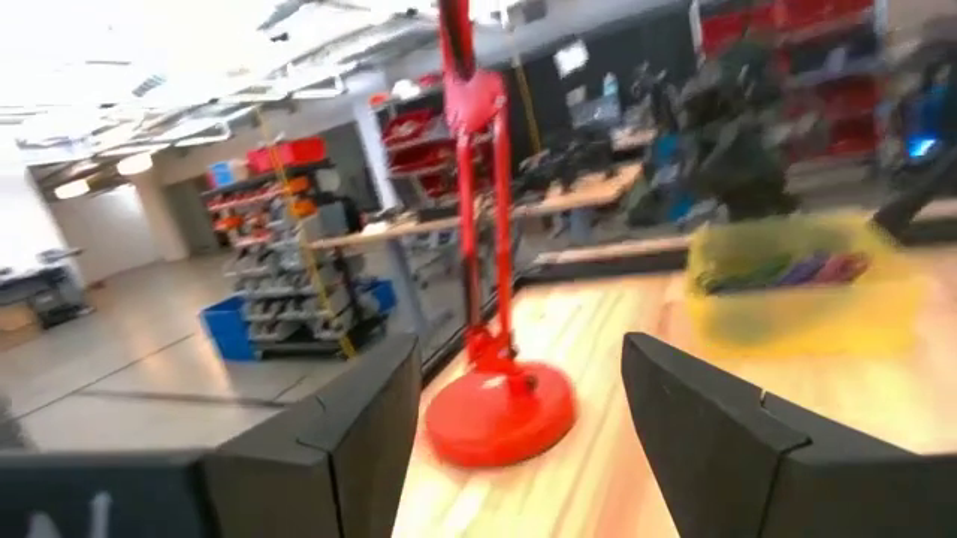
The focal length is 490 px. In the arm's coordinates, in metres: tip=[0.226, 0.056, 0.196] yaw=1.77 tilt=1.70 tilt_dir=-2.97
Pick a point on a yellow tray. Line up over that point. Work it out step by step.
Yellow tray: at (809, 320)
Where the gripper would land: below the picture
Error right in the picture ≈ 0.258 m
Error up in the picture ≈ 0.313 m
Picture right, in the arm's axes = (cos(yaw), sin(yaw)) = (cos(1.77), sin(1.77)) = (-0.198, 0.980)
Picture up, in the arm's axes = (-sin(yaw), cos(yaw)) = (-0.980, -0.198)
Move = error right × picture right + error up × picture up = 0.258 × (-0.198, 0.980) + 0.313 × (-0.980, -0.198) = (-0.358, 0.191) m
Goal = tip + move = (0.226, 0.056) + (-0.358, 0.191) = (-0.132, 0.247) m
Length of the move = √((-0.358)² + 0.191²) = 0.406 m
Lined up before the move (within 0.02 m)? 0.406 ≥ 0.02, so no
